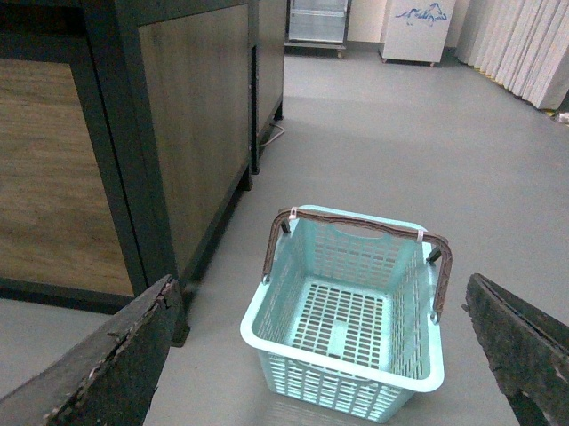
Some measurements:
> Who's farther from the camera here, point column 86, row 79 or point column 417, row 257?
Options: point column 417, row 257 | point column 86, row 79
point column 417, row 257
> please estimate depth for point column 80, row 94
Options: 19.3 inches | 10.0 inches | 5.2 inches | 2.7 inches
19.3 inches
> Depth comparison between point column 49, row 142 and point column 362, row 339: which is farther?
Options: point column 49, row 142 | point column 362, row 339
point column 362, row 339
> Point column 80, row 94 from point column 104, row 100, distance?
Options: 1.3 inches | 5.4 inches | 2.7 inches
1.3 inches
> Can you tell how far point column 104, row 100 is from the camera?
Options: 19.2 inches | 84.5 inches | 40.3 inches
19.2 inches
